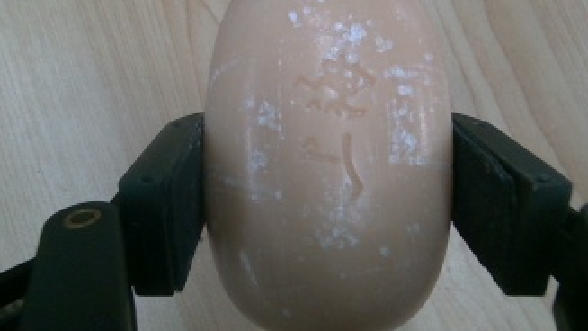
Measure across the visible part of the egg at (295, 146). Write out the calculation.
Real size ≈ 5.2 cm
Endpoints: (204, 146), (452, 146)
Apparent size = 452 - 204 = 248 px
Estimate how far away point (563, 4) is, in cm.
16.2
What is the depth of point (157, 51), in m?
0.157
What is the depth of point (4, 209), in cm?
15.0
